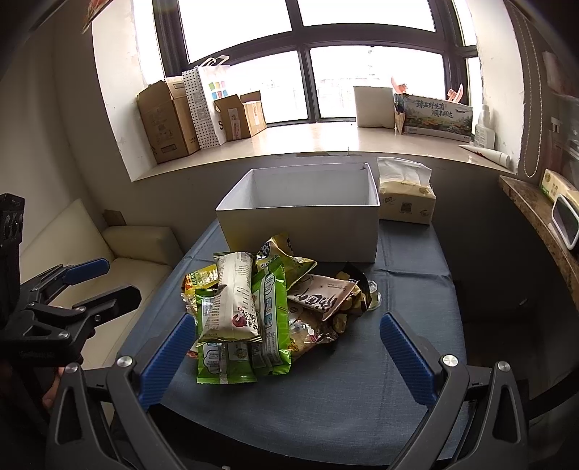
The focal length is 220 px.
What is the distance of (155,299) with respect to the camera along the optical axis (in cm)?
40.9

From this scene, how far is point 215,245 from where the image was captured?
1.691 feet

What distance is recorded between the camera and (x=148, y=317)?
37.1cm

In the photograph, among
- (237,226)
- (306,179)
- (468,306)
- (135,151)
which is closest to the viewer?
(237,226)

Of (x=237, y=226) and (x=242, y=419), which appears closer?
(x=242, y=419)

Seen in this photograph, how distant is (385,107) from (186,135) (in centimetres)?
83.6

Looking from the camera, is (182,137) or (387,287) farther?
(182,137)

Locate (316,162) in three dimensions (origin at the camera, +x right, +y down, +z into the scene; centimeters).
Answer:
(8.4, -24.0, 56.7)

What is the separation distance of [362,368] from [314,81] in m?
1.13

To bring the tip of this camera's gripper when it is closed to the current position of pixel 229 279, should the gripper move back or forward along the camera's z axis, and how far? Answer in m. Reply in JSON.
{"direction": "forward", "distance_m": 0.161}

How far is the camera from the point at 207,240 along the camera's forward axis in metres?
0.54

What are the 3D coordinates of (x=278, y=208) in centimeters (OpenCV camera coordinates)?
(-1.1, -6.8, 35.7)

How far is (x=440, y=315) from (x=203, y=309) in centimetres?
36.3

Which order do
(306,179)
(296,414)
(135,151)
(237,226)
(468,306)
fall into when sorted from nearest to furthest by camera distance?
1. (296,414)
2. (237,226)
3. (306,179)
4. (468,306)
5. (135,151)

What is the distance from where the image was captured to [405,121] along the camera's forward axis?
634 mm

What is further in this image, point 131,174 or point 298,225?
point 131,174

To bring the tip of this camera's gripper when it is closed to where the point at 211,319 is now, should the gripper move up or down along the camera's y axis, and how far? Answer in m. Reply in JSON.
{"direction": "down", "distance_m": 0.046}

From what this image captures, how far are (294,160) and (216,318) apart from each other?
1.584 ft

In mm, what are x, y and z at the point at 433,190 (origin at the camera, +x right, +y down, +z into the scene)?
(409, -166, 500)

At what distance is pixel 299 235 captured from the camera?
1.266ft

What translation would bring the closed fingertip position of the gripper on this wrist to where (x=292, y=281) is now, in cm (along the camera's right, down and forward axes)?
(0.9, 0.9, 19.0)

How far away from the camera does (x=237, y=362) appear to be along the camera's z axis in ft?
0.87

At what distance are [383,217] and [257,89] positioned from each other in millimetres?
968

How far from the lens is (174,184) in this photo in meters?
0.75

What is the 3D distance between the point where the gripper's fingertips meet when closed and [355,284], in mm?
171

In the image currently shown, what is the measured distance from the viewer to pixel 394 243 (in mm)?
419

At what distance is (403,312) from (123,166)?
3.702 feet
